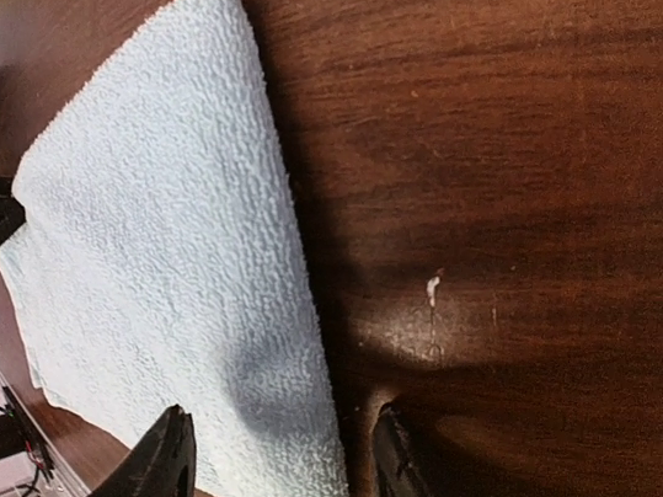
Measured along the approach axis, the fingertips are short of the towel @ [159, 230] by 4 cm.
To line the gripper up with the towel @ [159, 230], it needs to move 4 cm left.
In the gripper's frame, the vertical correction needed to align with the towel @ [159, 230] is 3 cm up.
